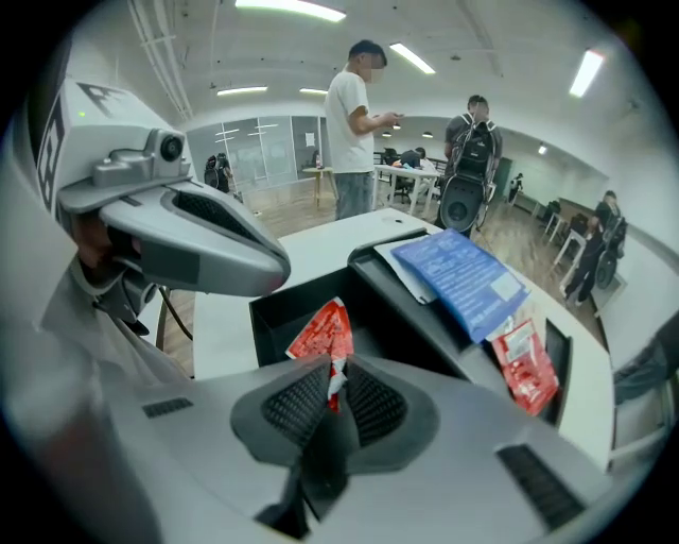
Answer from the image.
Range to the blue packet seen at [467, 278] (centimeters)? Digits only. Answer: 12.1
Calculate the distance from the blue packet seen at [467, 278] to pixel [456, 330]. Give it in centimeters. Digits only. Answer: 4.8
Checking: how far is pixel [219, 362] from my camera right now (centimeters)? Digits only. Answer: 14.6
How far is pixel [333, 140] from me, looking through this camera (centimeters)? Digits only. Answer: 76.1
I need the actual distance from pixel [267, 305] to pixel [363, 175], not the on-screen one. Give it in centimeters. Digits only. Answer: 98.0
